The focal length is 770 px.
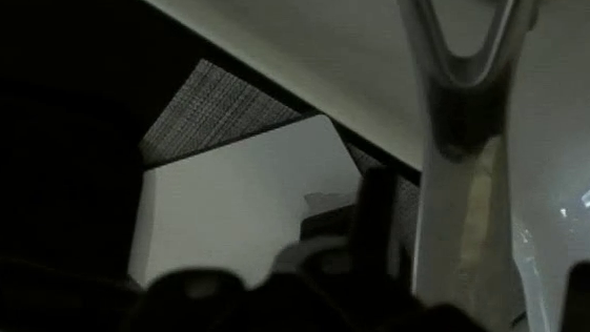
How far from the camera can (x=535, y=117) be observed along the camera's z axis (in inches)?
11.74

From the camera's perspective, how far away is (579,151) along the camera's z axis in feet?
0.998

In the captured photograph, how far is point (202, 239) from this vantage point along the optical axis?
578mm

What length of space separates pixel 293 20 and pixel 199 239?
328 millimetres

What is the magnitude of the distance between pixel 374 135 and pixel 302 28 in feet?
0.167

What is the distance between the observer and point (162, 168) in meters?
0.538

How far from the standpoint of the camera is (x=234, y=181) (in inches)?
21.28

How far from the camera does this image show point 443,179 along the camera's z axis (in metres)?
0.186

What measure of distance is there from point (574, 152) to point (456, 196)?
14.2 centimetres

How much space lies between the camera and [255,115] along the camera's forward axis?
1.670ft

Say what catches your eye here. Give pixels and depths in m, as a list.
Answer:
- handle [468,223]: 0.184 m

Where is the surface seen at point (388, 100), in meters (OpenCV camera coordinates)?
(0.035, -0.025, 0.290)

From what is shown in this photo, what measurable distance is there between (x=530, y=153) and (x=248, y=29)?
0.412ft

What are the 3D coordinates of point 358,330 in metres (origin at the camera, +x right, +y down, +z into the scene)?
(0.008, 0.021, 0.101)

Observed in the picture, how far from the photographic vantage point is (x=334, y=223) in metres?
0.552
